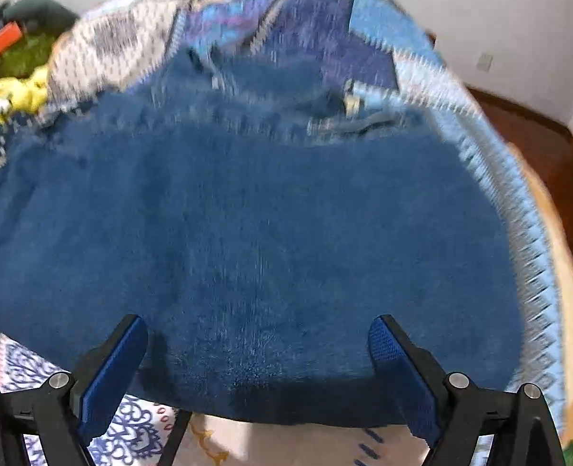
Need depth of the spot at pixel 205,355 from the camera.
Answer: 4.8 inches, roughly.
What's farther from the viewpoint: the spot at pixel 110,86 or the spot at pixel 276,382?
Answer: Probably the spot at pixel 110,86.
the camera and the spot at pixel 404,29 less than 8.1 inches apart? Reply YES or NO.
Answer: NO
